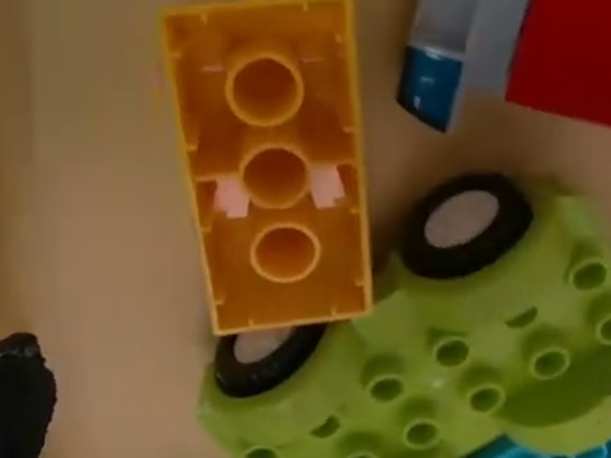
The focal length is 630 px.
(1) Along the approach axis only, how far from the fingertips to the orange brick?
Solution: 1.4 in
(2) How far in the gripper's pointing direction does the green wheeled block lie beyond the fingertips?
Solution: 1.3 in
(3) distance left right from fingers to the green wheeled block?
Solution: right: 0.9 in
(4) Is the closest approach of the TCP's axis to the orange brick within 1.6 in?
Solution: yes
(5) How should the TCP move vertically in its camera image, up or down, to point straight at the green wheeled block?
Solution: down
